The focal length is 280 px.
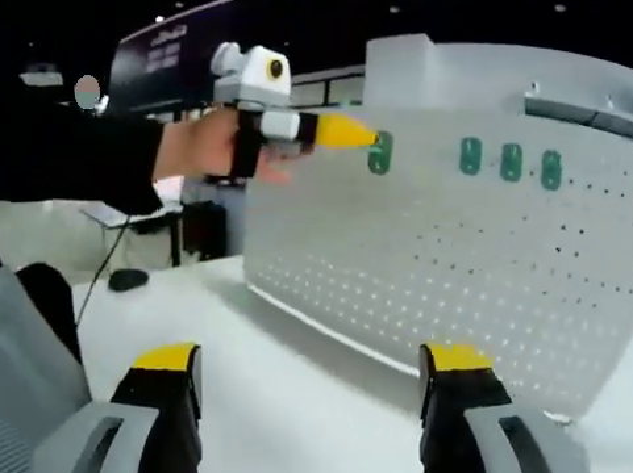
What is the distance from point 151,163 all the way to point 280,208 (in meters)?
0.26

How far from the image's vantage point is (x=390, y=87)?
250.9cm

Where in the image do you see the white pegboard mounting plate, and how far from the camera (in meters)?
[477,273], 0.297 meters

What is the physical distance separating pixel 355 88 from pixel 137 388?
3984mm

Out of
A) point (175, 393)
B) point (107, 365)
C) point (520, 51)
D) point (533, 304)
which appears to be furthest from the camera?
point (520, 51)

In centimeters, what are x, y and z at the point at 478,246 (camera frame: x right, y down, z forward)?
(19.3, 1.5, 29.3)

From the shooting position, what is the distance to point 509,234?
0.27 m

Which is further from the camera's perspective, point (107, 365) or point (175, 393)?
point (107, 365)

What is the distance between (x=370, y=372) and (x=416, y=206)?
245mm

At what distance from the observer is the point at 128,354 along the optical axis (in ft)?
1.03

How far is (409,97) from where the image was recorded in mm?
2410

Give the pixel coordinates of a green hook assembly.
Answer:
[379, 153]

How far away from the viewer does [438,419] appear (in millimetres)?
66

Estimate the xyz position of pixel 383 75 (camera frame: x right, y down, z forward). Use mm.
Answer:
(719, -1682, 2520)

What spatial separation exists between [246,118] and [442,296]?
0.31m

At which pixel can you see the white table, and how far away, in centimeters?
(279,405), 29.6 centimeters

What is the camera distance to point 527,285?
0.26 metres

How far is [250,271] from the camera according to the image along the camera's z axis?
23.19 inches

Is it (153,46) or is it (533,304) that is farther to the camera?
(153,46)

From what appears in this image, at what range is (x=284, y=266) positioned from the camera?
51.4 centimetres
